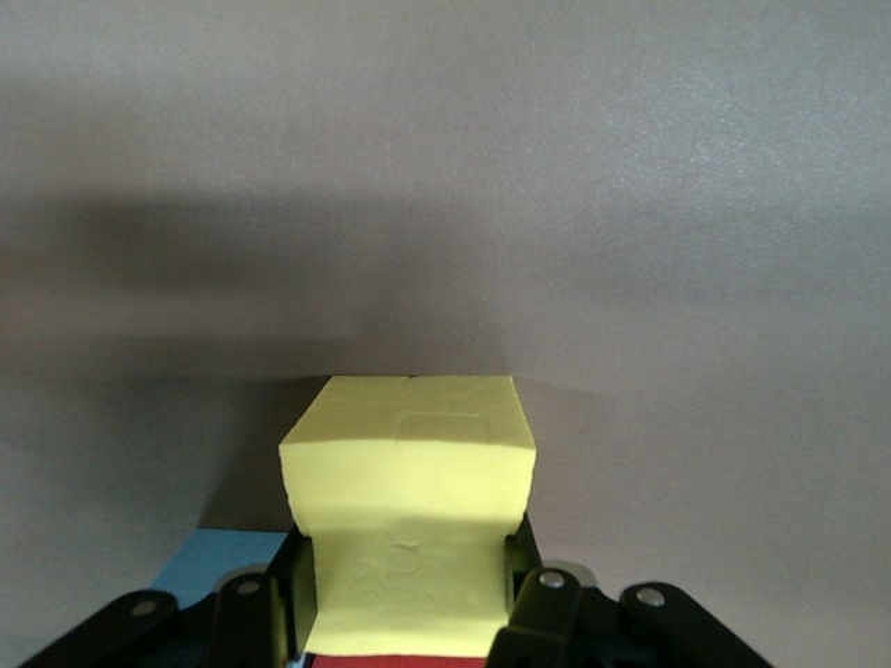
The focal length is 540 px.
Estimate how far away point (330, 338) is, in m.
0.183
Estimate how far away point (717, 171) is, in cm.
16.5
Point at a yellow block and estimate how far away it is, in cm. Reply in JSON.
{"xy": [407, 472], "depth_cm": 12.8}
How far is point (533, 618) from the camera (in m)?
0.100
